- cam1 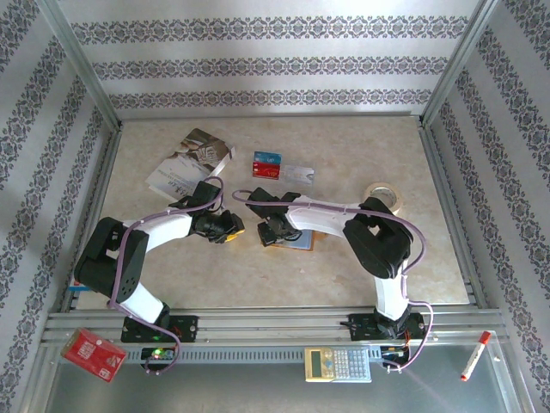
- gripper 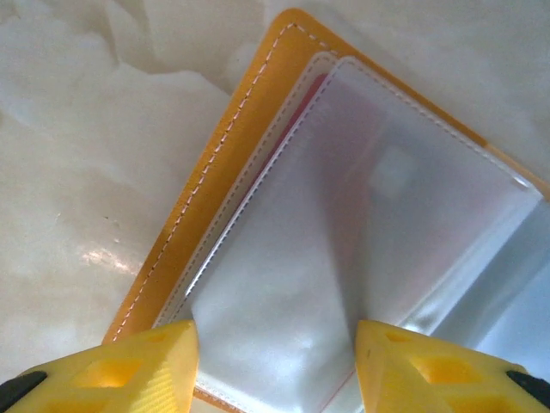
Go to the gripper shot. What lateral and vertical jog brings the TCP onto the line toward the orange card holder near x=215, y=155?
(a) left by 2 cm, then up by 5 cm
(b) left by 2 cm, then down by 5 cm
a

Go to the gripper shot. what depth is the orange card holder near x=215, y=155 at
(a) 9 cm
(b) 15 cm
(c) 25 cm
a

